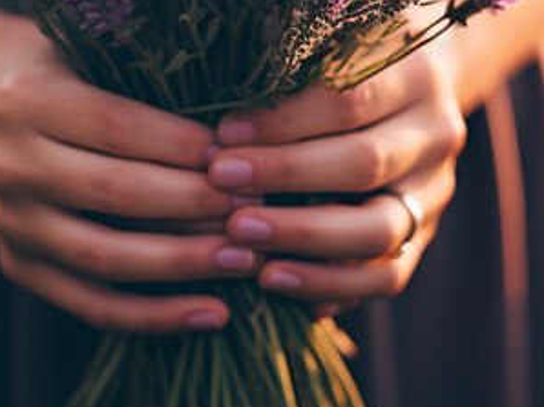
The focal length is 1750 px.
Operator: the thin ring on finger how wide
No need to be exact.
Robot: 2 centimetres
Operator: How far is the thin ring on finger from me, looking through this camera? No need to be exact.
Robot: 54 centimetres
